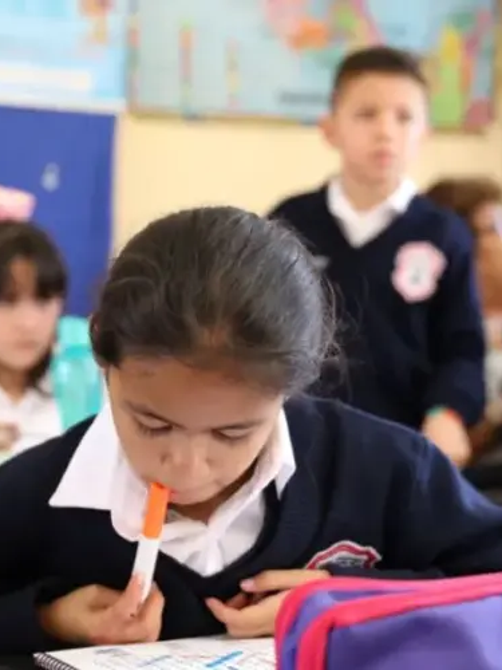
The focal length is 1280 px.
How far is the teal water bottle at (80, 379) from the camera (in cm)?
207.8
